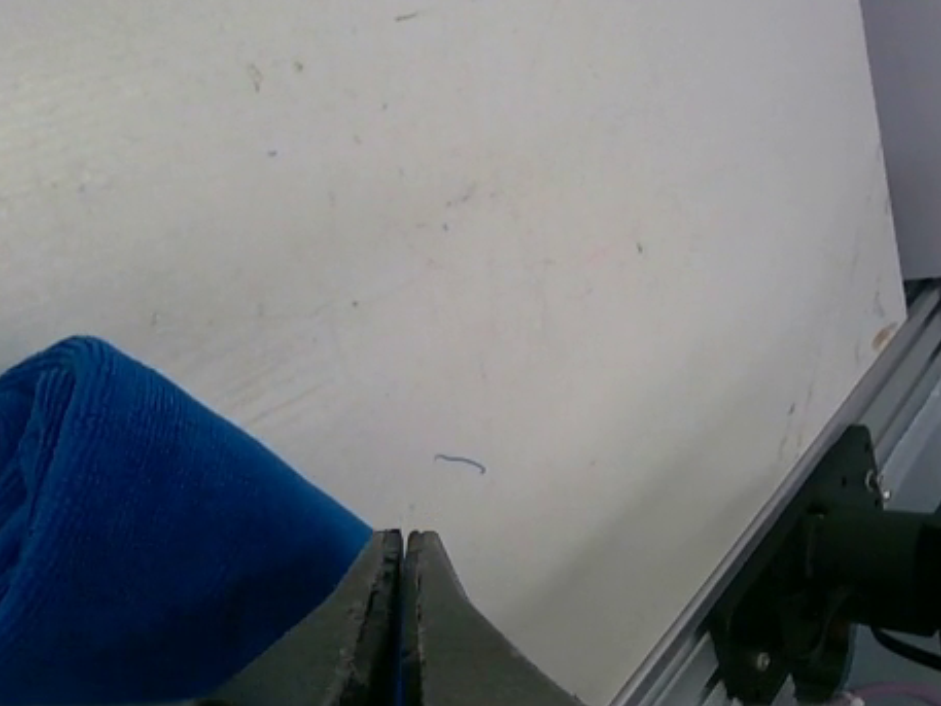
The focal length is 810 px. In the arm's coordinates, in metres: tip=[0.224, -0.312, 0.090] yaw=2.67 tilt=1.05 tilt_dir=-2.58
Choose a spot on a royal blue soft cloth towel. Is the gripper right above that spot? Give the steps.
Royal blue soft cloth towel: pixel (97, 544)
Where the gripper would land: (207, 500)
Offset right in the picture ≈ -0.050 m
Offset up in the picture ≈ 0.003 m
Picture right, in the arm's axes = (cos(yaw), sin(yaw)) = (cos(2.67), sin(2.67)) = (-0.891, 0.454)
Picture up, in the arm's axes = (-sin(yaw), cos(yaw)) = (-0.454, -0.891)
Move = offset right · picture right + offset up · picture up = -0.050 · (-0.891, 0.454) + 0.003 · (-0.454, -0.891) = (0.043, -0.025) m
Goal = tip + move = (0.224, -0.312) + (0.043, -0.025) = (0.267, -0.337) m
Distance to move = √(0.043² + (-0.025)²) = 0.050 m
Lined up (within 0.02 m)? 0.050 ≥ 0.02, so no
